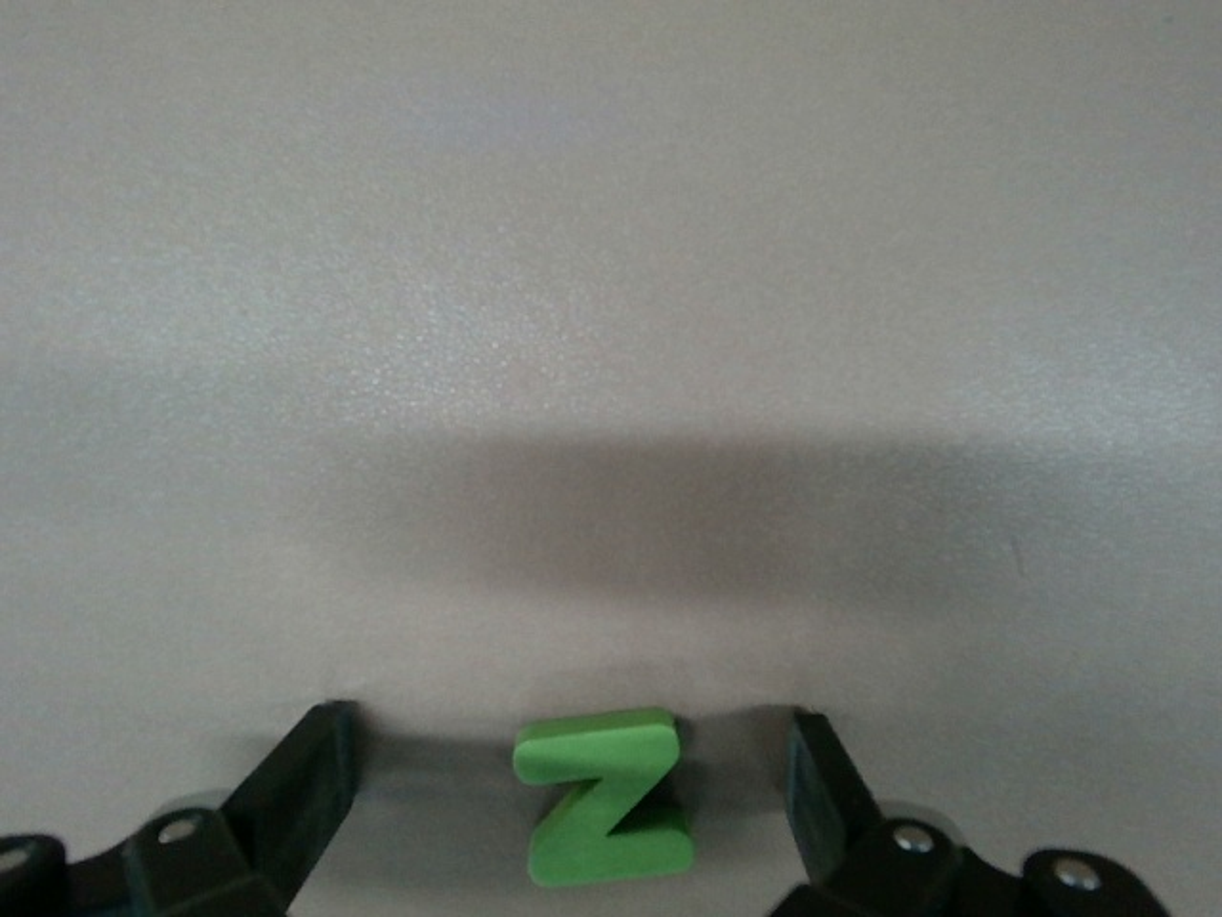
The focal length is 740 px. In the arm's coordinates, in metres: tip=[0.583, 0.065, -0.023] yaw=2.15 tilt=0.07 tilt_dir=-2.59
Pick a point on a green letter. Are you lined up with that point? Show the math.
Green letter: pixel (596, 839)
Going straight down, the gripper lands at: (570, 746)
Gap right in the image ≈ 0.006 m
Gap up in the image ≈ -0.009 m
Image right, in the arm's axes = (cos(yaw), sin(yaw)) = (cos(2.15), sin(2.15)) = (-0.547, 0.837)
Image up, in the arm's axes = (-sin(yaw), cos(yaw)) = (-0.837, -0.547)
Move = gap right × image right + gap up × image up = 0.006 × (-0.547, 0.837) + (-0.009) × (-0.837, -0.547) = (0.004, 0.010) m
New position = tip + move = (0.583, 0.065) + (0.004, 0.010) = (0.587, 0.075) m
Length of the move = √(0.004² + 0.010²) = 0.011 m
Lined up (within 0.02 m)? 0.011 < 0.02, so yes
